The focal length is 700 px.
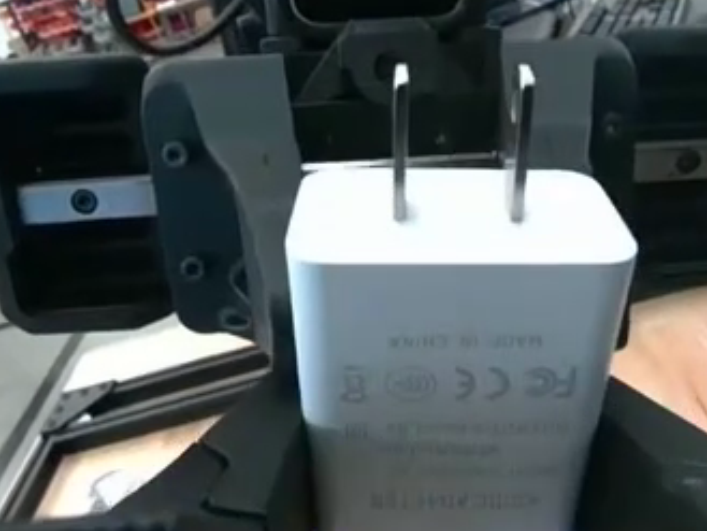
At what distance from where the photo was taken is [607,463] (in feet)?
0.27

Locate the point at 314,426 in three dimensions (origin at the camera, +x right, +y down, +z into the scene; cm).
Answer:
(-0.4, 1.9, 8.3)

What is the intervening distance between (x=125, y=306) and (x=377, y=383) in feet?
0.32

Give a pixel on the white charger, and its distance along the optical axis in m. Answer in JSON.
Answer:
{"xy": [450, 357], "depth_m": 0.075}

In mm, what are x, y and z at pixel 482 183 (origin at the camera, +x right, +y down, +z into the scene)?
(15, -10, 83)

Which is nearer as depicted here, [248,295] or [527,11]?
[248,295]

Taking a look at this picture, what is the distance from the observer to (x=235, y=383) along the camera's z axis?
2.116 feet

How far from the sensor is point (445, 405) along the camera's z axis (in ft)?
0.26

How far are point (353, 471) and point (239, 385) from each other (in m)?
0.57

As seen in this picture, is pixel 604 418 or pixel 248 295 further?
pixel 248 295

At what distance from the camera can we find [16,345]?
282.3 cm

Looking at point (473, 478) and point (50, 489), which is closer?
point (473, 478)

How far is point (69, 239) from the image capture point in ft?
0.54

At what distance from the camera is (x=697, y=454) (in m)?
0.07

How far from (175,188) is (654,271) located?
11.2 cm

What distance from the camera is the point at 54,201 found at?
0.16 m

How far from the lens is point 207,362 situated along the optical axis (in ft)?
2.23

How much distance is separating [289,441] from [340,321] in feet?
0.05
